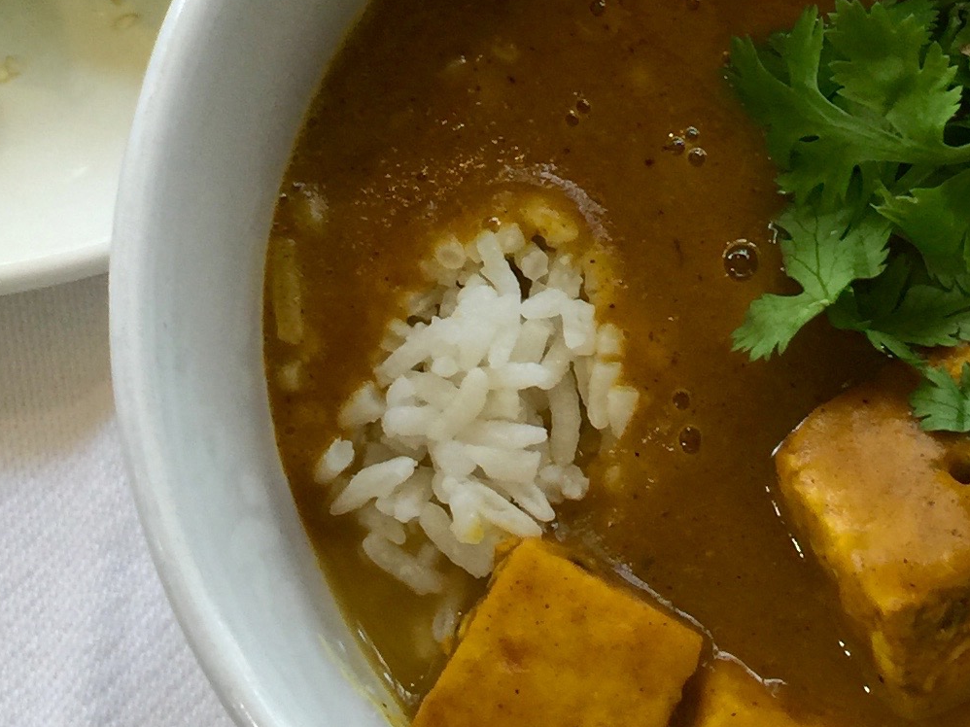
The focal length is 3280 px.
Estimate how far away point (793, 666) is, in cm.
26.3
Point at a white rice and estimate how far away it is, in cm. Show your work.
Location: (476, 412)
Opposite edges: (396, 573), (557, 250)
Span in the image = √((557 − 396)² + (573 − 250)²) = 361 px
True span ≈ 2.9 cm
Distance from the camera = focal length × true span ÷ span in the image = 3280 × 2.9 ÷ 361 = 26.3 cm
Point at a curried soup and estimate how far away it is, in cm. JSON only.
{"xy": [800, 491], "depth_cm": 26.0}
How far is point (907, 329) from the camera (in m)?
0.260
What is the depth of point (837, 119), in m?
0.259
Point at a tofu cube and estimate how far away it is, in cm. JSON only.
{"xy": [952, 542], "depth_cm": 25.4}
